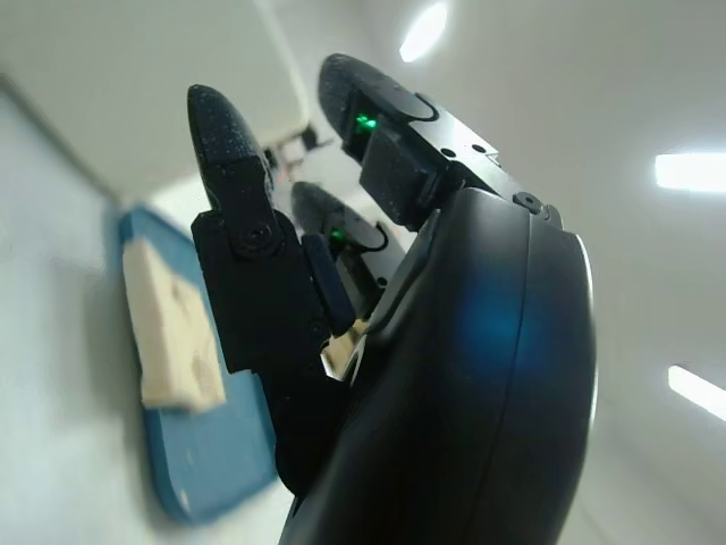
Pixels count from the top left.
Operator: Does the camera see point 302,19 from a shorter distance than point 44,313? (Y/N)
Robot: N.
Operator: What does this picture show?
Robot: A black robotic gripper with small green lights is held over a pale surface, with a blue board or tray and a cream-coloured item behind it.
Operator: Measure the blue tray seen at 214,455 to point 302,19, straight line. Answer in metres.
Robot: 4.2
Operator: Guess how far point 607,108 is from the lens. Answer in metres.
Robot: 2.1
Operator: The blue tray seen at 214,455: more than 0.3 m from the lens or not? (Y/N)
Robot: N.
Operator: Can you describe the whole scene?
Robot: A dark robotic gripper fills the middle of a tilted, bright indoor view. Behind it, a cream-coloured item rests on a blue tray-like object on a pale surface. Bright white lights shine on the right side against a pale background.
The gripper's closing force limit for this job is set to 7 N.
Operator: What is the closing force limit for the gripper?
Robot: 7 N
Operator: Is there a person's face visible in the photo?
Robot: No
